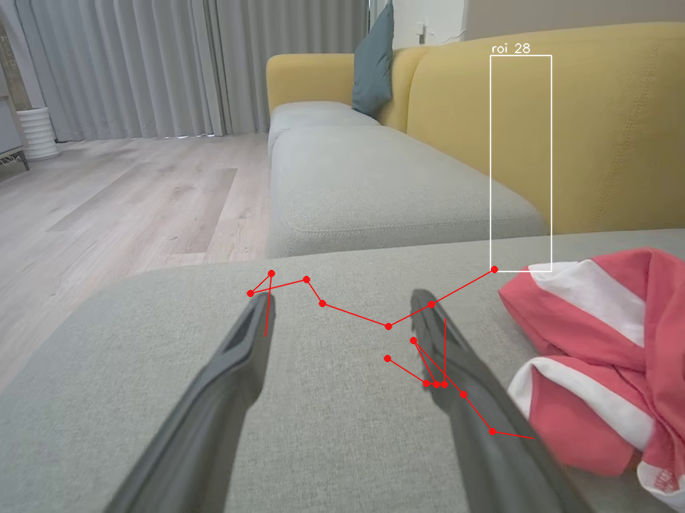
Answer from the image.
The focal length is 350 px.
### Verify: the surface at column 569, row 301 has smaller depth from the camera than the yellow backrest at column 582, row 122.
yep

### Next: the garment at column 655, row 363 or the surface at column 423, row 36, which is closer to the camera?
the garment at column 655, row 363

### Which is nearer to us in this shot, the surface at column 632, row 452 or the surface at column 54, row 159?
the surface at column 632, row 452

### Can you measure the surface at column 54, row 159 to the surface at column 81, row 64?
~1.06 metres

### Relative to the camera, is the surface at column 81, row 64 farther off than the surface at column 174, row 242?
yep

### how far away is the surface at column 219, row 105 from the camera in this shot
~3.41 metres

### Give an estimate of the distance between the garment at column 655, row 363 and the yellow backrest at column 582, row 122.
~0.64 metres

